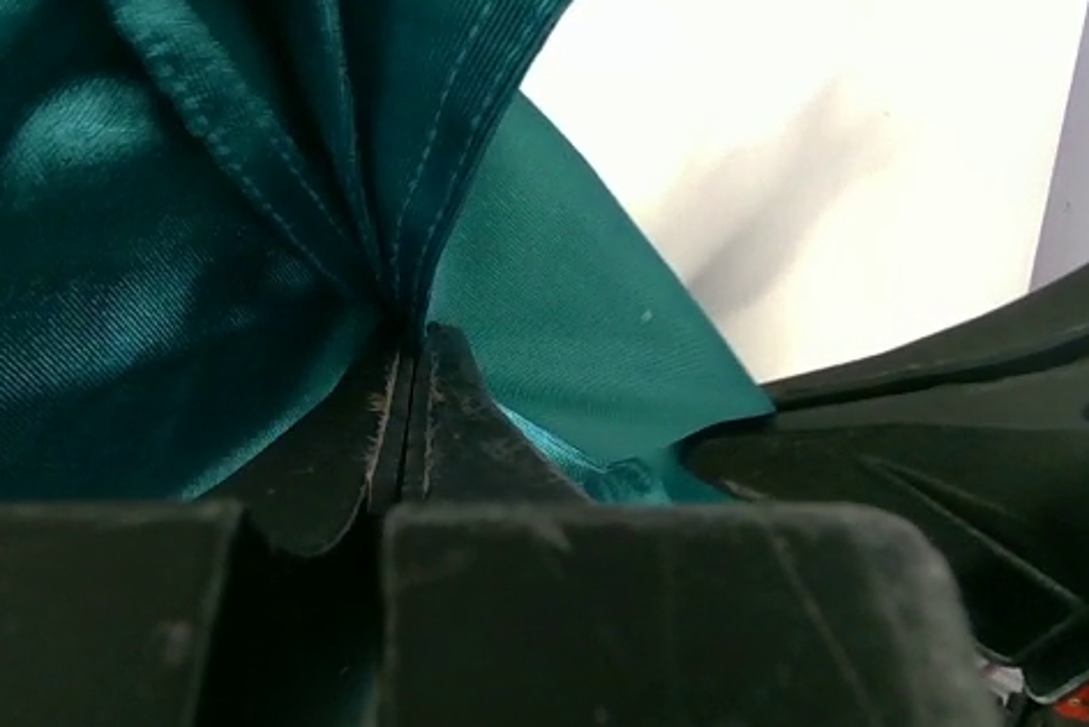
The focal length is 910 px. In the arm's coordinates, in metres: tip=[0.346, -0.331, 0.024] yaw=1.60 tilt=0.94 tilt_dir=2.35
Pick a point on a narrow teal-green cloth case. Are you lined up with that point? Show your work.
Narrow teal-green cloth case: pixel (98, 158)
Going straight down, the gripper lands at: (370, 316)
Offset right in the picture ≈ -0.047 m
Offset up in the picture ≈ 0.036 m
Picture right, in the arm's axes = (cos(yaw), sin(yaw)) = (cos(1.60), sin(1.60)) = (-0.029, 1.000)
Picture up, in the arm's axes = (-sin(yaw), cos(yaw)) = (-1.000, -0.029)
Move = offset right × picture right + offset up × picture up = -0.047 × (-0.029, 1.000) + 0.036 × (-1.000, -0.029) = (-0.035, -0.048) m
Target = tip + move = (0.346, -0.331) + (-0.035, -0.048) = (0.311, -0.379) m
Length of the move = √((-0.035)² + (-0.048)²) = 0.059 m
Lined up (within 0.02 m)? 0.059 ≥ 0.02, so no
